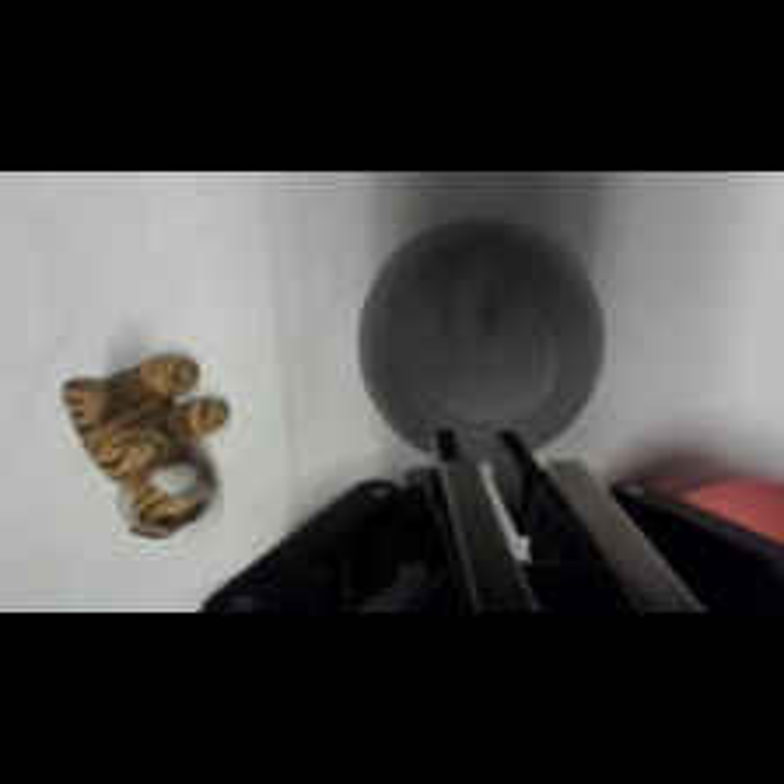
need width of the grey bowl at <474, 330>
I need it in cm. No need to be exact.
15 centimeters

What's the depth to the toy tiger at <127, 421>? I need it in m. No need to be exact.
0.30 meters

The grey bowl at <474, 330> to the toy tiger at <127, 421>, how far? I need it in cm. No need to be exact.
25 centimeters

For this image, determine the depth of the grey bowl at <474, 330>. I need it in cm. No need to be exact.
25 centimeters

